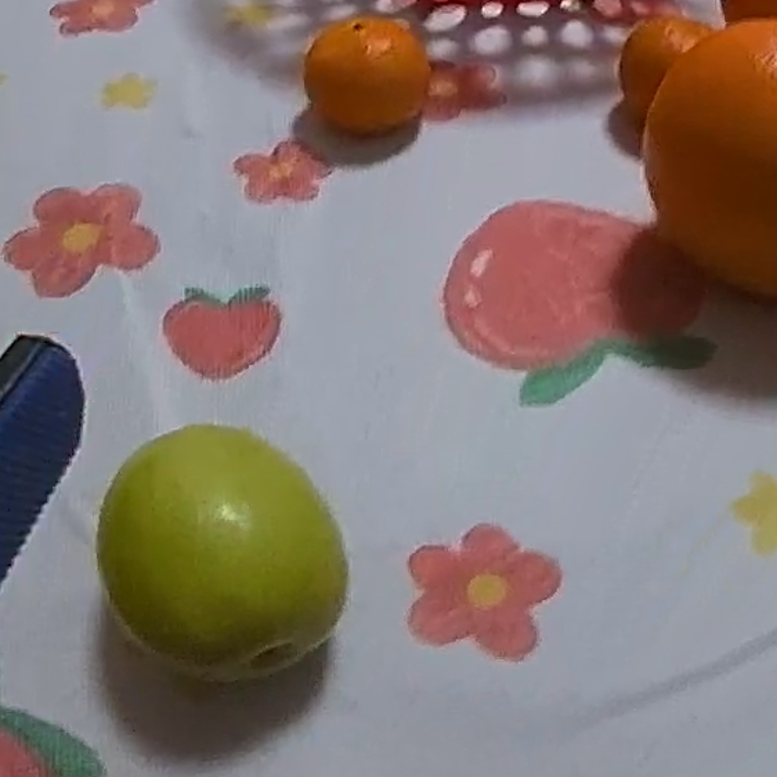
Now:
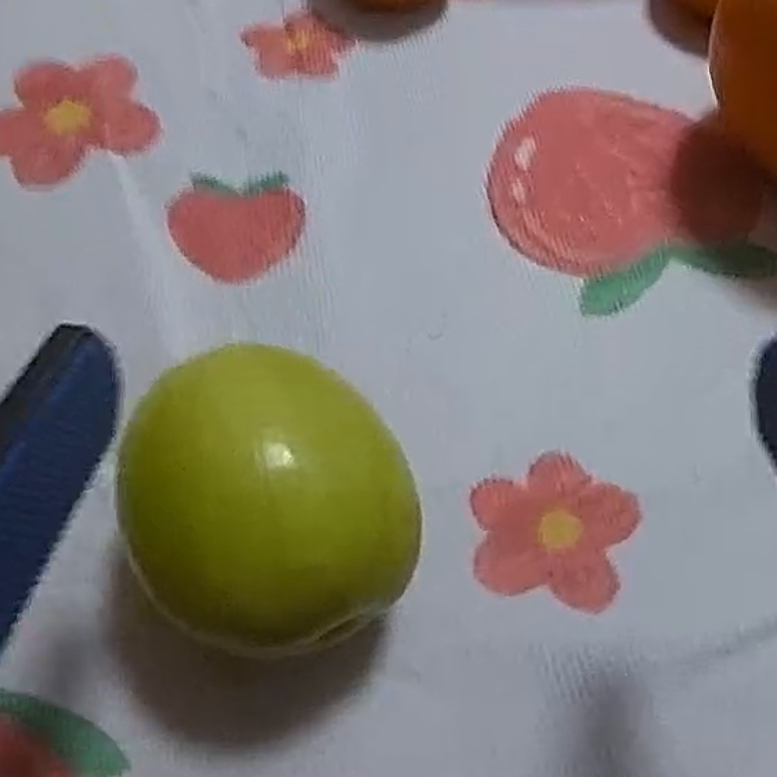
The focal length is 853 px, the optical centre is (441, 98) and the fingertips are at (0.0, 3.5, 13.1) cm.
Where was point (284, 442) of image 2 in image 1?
[224, 497]
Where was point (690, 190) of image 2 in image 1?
[631, 289]
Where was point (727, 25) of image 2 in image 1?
[655, 139]
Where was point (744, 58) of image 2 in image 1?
[671, 169]
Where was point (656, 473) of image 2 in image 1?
[578, 542]
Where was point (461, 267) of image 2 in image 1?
[414, 365]
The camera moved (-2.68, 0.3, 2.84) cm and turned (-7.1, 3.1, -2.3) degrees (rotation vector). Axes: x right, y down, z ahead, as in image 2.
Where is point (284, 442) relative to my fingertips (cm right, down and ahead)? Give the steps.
In image 1: (224, 497)
Lens distortion: too large to triangulate
Depth by eye: about 11.9 cm
Right of the camera: about -2.4 cm
Down from the camera: about 5.2 cm
From the fingertips = (right, down, depth) - fingertips = (-2.4, 5.2, 11.9) - (0.0, 3.5, 13.1) = (-2.4, 1.7, -1.2) cm
Between the fingers? maybe
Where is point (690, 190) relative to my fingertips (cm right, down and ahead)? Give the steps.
In image 1: (631, 289)
Lens distortion: small
Corrected for the turn = (631, 289) rotated by (7.1, -3.1, 2.3) degrees = (574, 185)
Shift in x = 574 - 690 = -116 px
Pixels from centre = 574 - 441 = 133 px
Depth = (focal length * move right - pixels from centre * move ahead) / shift = (853 * (-2.68) - 133 * 2.84) / (-116) = (-2286.04 - 377.72) / (-116) = -2663.76 / (-116) = 23.0 cm
Right of the camera: about 7.0 cm
Down from the camera: about 2.6 cm
From the fingertips = (right, down, depth) - fingertips = (7.0, 2.6, 23.0) - (0.0, 3.5, 13.1) = (7.0, -0.9, 9.9) cm
Between the fingers? no
